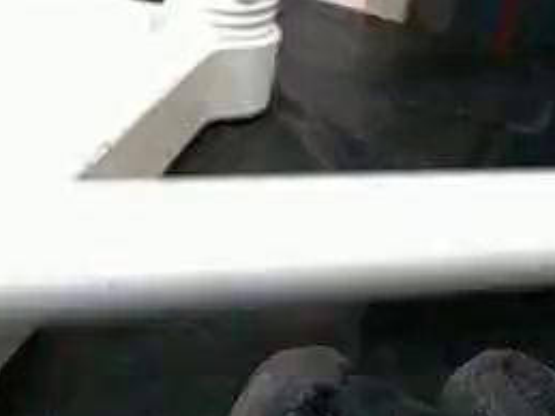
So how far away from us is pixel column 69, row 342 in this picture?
~22.2cm
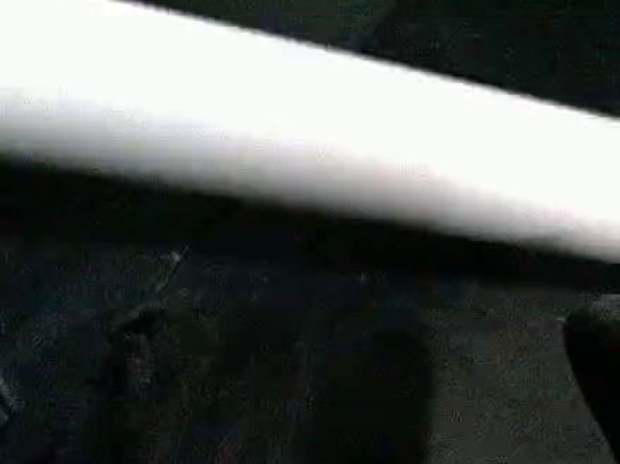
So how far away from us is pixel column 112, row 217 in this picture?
~13.8cm
